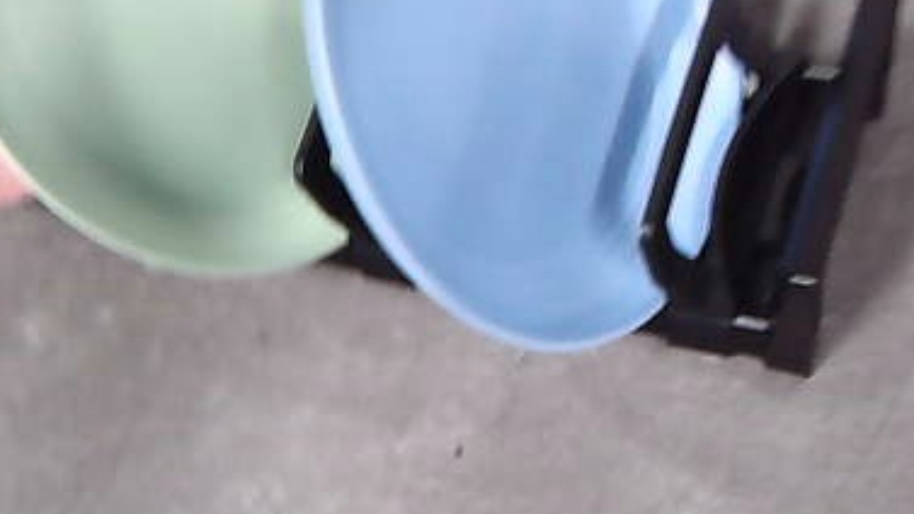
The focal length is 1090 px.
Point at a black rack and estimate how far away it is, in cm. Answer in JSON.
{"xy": [745, 297], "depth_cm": 38.6}
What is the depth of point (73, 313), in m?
0.489
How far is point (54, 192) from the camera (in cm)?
37.3
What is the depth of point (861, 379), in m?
0.381
